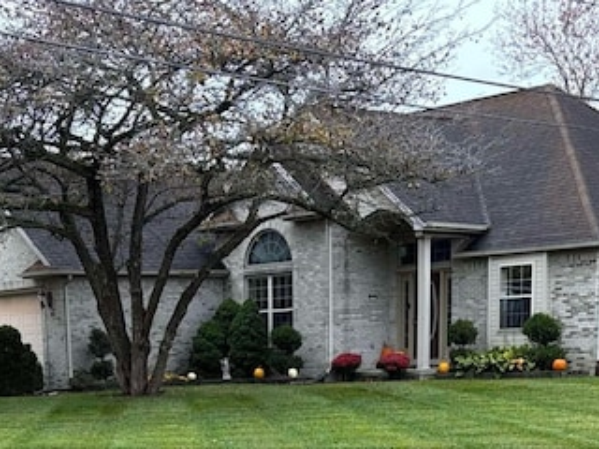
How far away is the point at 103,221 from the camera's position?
13.7 metres

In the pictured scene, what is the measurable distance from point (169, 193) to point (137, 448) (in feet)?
28.5

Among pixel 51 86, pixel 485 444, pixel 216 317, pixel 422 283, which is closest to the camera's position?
pixel 485 444

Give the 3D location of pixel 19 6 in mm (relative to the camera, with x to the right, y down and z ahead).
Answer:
(-3232, -2520, 11840)

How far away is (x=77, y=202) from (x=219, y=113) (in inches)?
136

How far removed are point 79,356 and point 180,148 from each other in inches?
352

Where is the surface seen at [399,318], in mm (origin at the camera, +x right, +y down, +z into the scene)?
(1855, 1750, 18807)

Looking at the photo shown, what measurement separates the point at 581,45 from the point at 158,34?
19631mm

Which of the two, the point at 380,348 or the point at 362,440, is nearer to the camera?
the point at 362,440

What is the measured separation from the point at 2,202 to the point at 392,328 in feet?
29.6

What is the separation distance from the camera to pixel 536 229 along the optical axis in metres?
16.7

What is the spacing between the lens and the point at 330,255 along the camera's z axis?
18.6 metres

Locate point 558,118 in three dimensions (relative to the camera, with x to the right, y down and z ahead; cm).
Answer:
(486, -198, 1898)

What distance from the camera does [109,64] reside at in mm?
11197

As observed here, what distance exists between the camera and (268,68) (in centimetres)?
1200

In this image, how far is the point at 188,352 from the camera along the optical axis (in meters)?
20.2

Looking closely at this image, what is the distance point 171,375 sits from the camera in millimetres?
19293

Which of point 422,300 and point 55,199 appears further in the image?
point 422,300

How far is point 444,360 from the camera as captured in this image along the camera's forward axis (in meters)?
18.0

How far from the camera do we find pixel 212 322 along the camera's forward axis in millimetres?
19792

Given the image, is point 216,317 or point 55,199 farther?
point 216,317

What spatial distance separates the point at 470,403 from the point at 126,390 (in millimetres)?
5399

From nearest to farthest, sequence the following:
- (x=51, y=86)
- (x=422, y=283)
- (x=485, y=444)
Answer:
(x=485, y=444)
(x=51, y=86)
(x=422, y=283)
